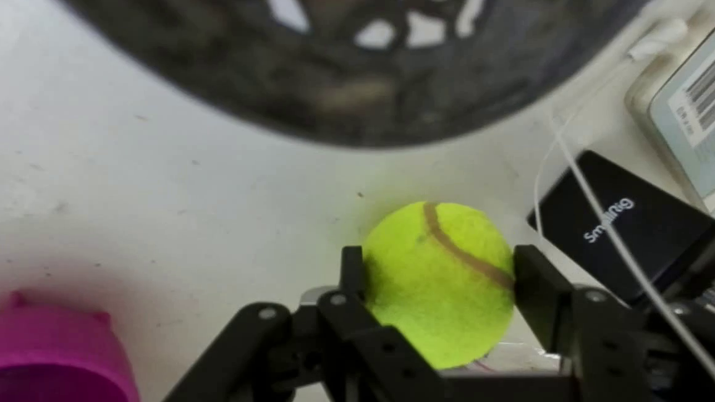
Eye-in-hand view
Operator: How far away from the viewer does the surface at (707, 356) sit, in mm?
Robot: Its depth is about 102 millimeters.
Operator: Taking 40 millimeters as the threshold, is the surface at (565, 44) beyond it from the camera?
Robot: Yes
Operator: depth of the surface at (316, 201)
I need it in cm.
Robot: 16.9 centimeters.
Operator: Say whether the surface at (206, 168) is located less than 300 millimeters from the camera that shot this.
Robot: Yes
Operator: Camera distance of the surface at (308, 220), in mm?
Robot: Around 173 millimeters.
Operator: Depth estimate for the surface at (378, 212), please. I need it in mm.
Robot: 186 millimeters from the camera.
